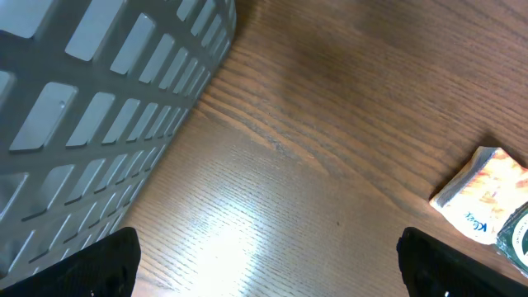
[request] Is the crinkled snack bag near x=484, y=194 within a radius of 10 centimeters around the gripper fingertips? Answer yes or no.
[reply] No.
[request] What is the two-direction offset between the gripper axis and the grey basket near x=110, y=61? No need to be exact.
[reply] Left by 7 centimeters and up by 6 centimeters.
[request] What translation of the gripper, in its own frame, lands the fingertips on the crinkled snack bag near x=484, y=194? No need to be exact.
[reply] Right by 19 centimeters, down by 7 centimeters and forward by 12 centimeters.
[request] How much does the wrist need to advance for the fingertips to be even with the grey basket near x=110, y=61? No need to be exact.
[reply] Around 5 centimeters.
